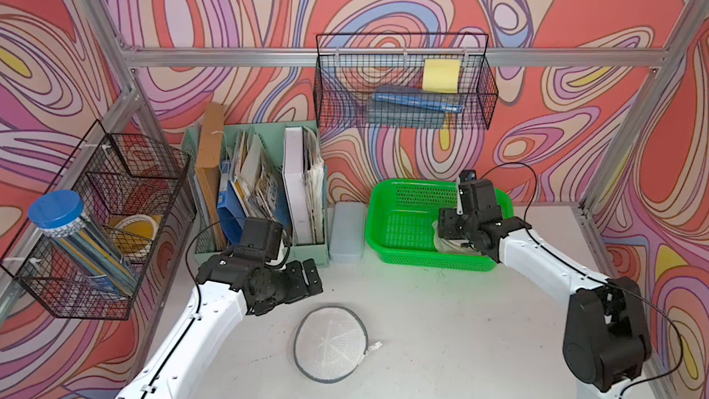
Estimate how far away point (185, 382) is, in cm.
45.0
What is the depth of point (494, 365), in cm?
91.6
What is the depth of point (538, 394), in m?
0.897
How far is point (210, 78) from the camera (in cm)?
97.0
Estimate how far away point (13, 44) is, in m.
0.654
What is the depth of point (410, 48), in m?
0.921
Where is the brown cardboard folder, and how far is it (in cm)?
(211, 155), 85.8 cm
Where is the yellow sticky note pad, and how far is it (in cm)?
(440, 75), 90.5 cm
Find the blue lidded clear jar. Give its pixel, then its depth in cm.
(61, 216), 57.8 cm
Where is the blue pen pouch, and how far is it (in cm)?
(404, 98), 89.2 cm
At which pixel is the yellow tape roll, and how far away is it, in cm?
(134, 235), 71.3 cm
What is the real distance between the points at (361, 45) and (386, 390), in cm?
75.1
